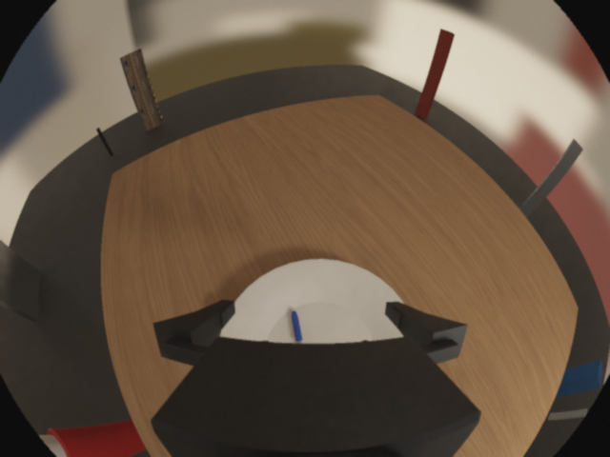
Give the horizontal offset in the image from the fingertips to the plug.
Left by 12 mm.
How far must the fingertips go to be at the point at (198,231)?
About 220 mm.
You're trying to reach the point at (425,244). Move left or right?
Right.
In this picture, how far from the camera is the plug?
About 200 mm.
